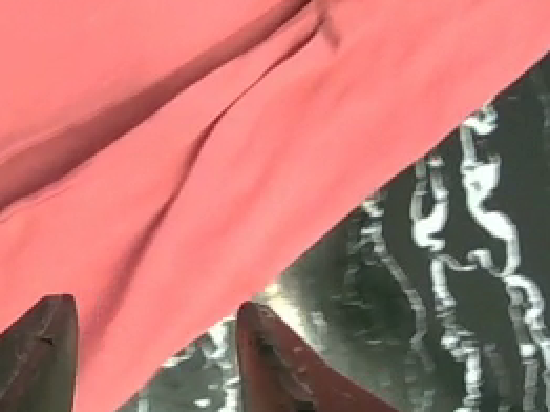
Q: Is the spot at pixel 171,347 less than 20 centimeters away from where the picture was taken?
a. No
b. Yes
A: a. No
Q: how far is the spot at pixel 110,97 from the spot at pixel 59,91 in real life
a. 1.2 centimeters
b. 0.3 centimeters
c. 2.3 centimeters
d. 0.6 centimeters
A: c. 2.3 centimeters
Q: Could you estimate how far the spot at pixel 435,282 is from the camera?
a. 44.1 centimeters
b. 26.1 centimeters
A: a. 44.1 centimeters
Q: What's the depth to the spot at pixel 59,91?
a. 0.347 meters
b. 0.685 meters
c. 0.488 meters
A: a. 0.347 meters
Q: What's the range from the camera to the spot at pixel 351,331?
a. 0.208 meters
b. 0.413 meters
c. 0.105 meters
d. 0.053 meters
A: b. 0.413 meters
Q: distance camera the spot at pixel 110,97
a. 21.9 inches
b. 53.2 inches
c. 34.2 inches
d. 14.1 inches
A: d. 14.1 inches
